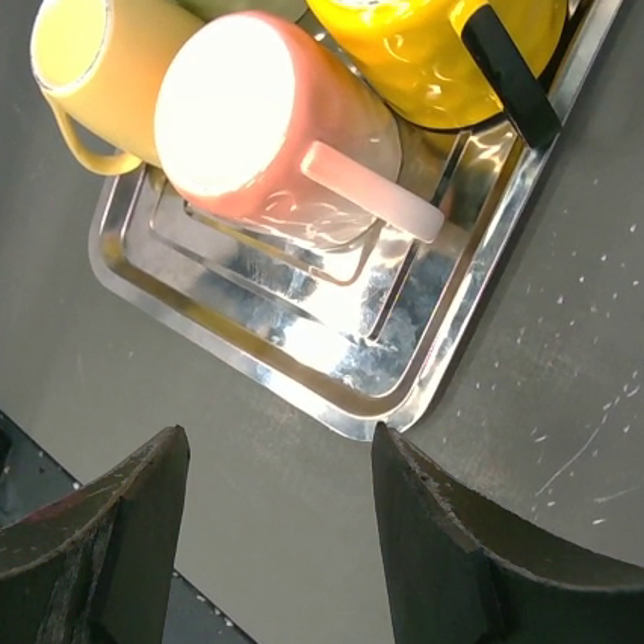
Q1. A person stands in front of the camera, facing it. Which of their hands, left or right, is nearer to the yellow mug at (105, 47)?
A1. Right

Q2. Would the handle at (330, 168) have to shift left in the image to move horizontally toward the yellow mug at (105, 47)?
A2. Yes

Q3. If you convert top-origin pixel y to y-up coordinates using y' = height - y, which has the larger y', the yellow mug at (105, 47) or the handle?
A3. The yellow mug

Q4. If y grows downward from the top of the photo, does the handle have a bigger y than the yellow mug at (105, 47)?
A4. Yes

